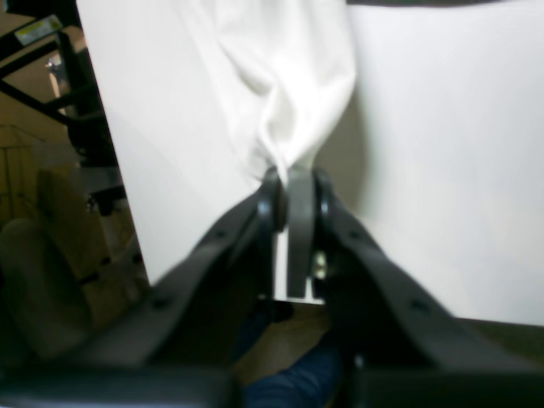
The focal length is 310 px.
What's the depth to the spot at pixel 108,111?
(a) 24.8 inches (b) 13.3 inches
b
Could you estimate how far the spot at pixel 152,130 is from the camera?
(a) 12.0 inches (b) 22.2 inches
a
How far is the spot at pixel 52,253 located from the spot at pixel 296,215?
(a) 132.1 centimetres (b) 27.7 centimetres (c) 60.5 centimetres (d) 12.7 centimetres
a
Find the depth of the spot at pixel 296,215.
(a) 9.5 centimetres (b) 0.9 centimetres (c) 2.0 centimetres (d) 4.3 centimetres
a
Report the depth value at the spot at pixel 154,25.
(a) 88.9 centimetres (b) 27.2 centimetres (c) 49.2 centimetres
b
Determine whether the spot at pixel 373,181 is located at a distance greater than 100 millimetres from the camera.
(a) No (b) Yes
b
